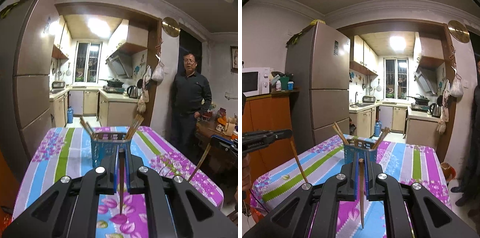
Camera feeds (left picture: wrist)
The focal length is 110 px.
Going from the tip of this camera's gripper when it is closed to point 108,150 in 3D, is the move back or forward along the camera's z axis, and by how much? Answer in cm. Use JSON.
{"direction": "forward", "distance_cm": 26.2}

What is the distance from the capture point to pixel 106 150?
1.283ft

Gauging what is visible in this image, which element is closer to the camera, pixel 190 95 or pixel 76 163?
pixel 76 163

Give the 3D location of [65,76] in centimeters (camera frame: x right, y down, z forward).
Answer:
(-159.9, -125.7, 289.2)

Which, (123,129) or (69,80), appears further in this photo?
(69,80)

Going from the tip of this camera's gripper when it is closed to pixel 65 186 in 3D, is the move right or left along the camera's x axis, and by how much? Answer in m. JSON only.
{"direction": "left", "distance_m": 0.039}

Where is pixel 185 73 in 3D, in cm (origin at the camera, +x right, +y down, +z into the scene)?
(85.9, -59.7, 118.0)

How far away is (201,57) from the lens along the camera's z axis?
5.278ft

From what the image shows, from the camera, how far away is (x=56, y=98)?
4.951 feet

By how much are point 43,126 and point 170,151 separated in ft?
3.478

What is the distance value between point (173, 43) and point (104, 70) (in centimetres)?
234.9

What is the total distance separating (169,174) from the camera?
1.323 feet

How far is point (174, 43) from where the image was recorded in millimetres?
1265

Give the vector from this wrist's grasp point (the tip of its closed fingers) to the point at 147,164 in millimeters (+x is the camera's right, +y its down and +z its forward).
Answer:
(127, 165, 339)

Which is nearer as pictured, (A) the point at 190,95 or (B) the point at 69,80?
(A) the point at 190,95

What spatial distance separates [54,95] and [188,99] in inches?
76.28

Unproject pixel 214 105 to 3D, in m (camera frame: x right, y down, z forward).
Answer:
(1.822, -0.267, 1.559)

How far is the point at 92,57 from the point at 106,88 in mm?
1602

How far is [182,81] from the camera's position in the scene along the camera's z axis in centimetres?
119.2

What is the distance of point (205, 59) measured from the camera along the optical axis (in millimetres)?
1569

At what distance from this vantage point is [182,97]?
1218 mm

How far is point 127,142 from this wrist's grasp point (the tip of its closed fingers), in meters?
0.267

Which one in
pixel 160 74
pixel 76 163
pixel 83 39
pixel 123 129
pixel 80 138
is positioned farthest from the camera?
pixel 83 39

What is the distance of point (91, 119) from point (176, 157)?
259.1 centimetres

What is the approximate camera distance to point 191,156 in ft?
4.182

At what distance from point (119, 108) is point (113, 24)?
188.0 cm

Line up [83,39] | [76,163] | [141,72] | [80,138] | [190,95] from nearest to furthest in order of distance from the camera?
[76,163] → [80,138] → [190,95] → [141,72] → [83,39]
